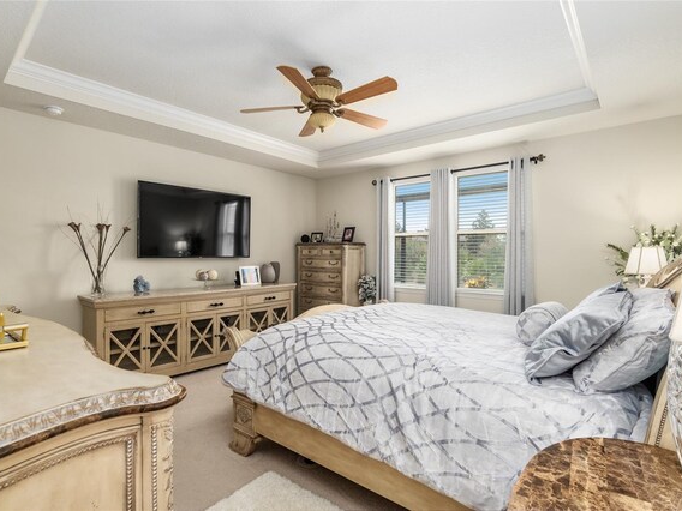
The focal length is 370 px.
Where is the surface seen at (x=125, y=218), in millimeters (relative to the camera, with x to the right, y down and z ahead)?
(-2328, -395, 3906)

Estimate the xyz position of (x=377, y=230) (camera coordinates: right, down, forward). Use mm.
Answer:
(526, -357, 5362)

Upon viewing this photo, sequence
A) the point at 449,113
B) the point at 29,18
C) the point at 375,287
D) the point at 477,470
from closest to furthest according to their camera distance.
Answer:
the point at 477,470
the point at 29,18
the point at 449,113
the point at 375,287

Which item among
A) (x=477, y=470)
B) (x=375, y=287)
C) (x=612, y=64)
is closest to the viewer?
(x=477, y=470)

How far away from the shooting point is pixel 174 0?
210 cm

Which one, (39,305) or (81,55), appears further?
(39,305)

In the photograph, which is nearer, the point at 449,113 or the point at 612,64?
the point at 612,64

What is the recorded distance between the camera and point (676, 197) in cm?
341

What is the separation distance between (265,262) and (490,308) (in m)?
3.08

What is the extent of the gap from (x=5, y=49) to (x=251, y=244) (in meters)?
3.24

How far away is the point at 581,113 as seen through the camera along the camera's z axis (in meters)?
3.34

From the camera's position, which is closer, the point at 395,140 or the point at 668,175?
the point at 668,175

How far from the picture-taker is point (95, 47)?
8.29ft

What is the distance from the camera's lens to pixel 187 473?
6.95 feet

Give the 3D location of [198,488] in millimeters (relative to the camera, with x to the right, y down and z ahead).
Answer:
(-775, 1270, 1981)

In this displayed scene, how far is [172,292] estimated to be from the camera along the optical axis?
12.9ft

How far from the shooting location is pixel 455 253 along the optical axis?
4745mm

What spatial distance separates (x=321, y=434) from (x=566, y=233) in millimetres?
3407

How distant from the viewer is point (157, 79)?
119 inches

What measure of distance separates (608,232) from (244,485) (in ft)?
12.8

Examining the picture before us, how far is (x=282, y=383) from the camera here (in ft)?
6.89

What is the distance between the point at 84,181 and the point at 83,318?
136 cm

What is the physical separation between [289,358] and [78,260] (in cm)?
278
